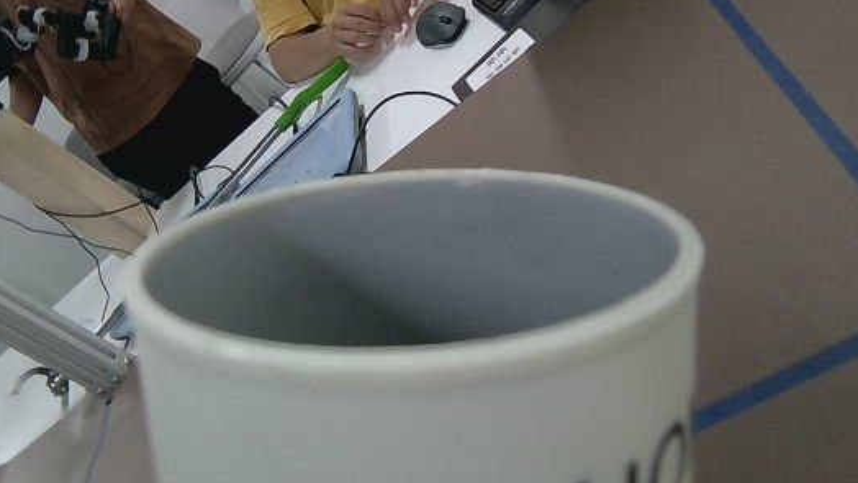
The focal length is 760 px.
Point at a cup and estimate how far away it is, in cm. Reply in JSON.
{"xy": [395, 405], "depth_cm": 8.0}
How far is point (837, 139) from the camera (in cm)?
39.5
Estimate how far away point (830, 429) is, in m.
0.313
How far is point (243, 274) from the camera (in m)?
0.141
